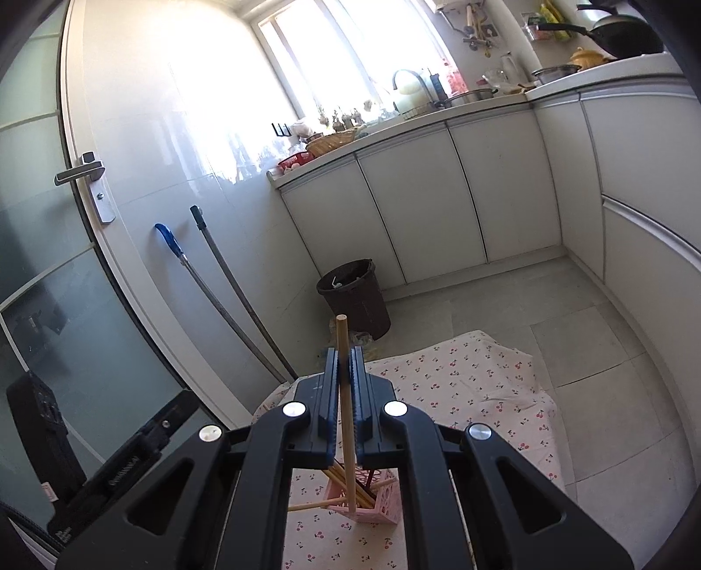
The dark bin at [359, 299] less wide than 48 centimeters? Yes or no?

Yes

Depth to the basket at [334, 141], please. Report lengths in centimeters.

Roughly 109.9 centimeters from the viewpoint.

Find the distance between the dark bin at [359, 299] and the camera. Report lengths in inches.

About 41.1 inches from the camera.

